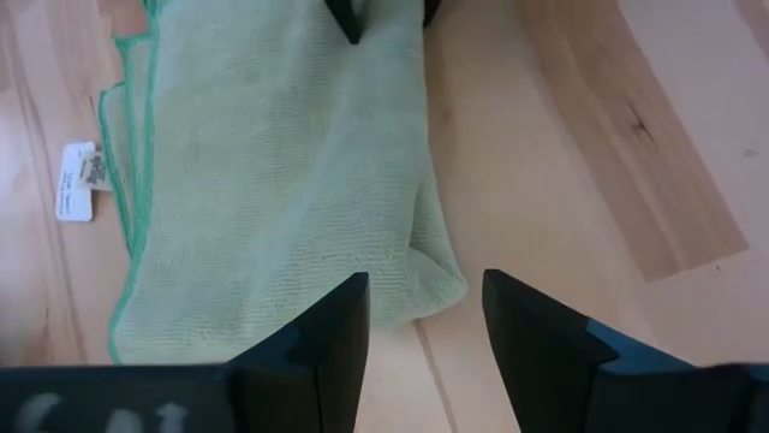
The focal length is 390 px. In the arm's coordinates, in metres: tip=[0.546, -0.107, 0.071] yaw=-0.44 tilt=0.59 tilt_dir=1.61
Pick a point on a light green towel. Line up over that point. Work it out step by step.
Light green towel: pixel (270, 166)
Spot straight below the gripper: (454, 287)
Offset right in the picture ≈ -0.089 m
Offset up in the picture ≈ 0.060 m
Picture right, in the arm's axes = (cos(yaw), sin(yaw)) = (cos(-0.44), sin(-0.44)) = (0.905, -0.426)
Picture up, in the arm's axes = (-sin(yaw), cos(yaw)) = (0.426, 0.905)
Move = offset right × picture right + offset up × picture up = -0.089 × (0.905, -0.426) + 0.060 × (0.426, 0.905) = (-0.055, 0.092) m
Target = tip + move = (0.546, -0.107) + (-0.055, 0.092) = (0.491, -0.015) m
Length of the move = √((-0.055)² + 0.092²) = 0.107 m
Already lined up (within 0.02 m)? 0.107 ≥ 0.02, so no
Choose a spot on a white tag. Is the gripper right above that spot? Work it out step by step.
White tag: pixel (73, 196)
Spot straight below the gripper: (454, 287)
Offset right in the picture ≈ -0.238 m
Offset up in the picture ≈ 0.056 m
Picture right, in the arm's axes = (cos(yaw), sin(yaw)) = (cos(-0.44), sin(-0.44)) = (0.905, -0.426)
Picture up, in the arm's axes = (-sin(yaw), cos(yaw)) = (0.426, 0.905)
Move = offset right × picture right + offset up × picture up = -0.238 × (0.905, -0.426) + 0.056 × (0.426, 0.905) = (-0.192, 0.152) m
Target = tip + move = (0.546, -0.107) + (-0.192, 0.152) = (0.354, 0.045) m
Length of the move = √((-0.192)² + 0.152²) = 0.245 m
Lined up (within 0.02 m)? 0.245 ≥ 0.02, so no
